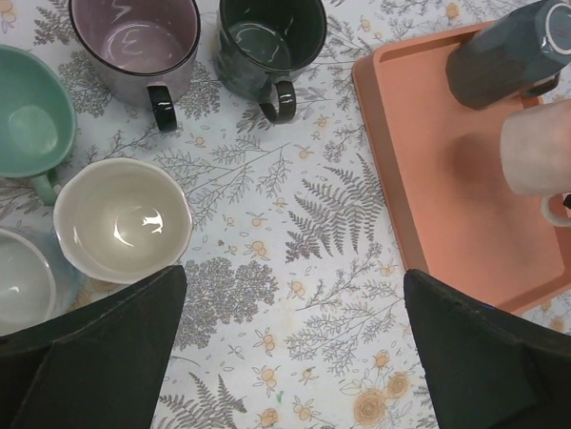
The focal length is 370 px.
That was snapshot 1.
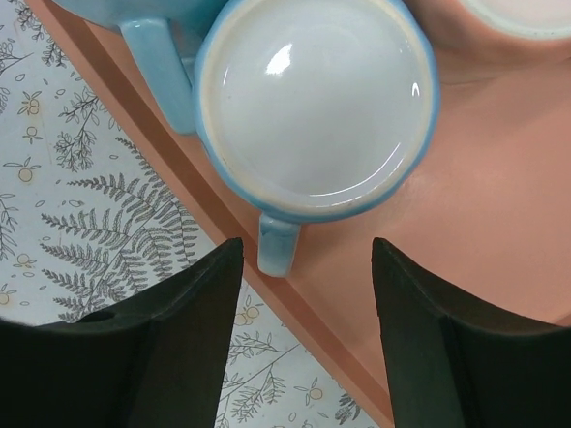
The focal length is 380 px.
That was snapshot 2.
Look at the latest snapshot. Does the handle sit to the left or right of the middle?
left
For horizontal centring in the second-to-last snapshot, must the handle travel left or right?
right
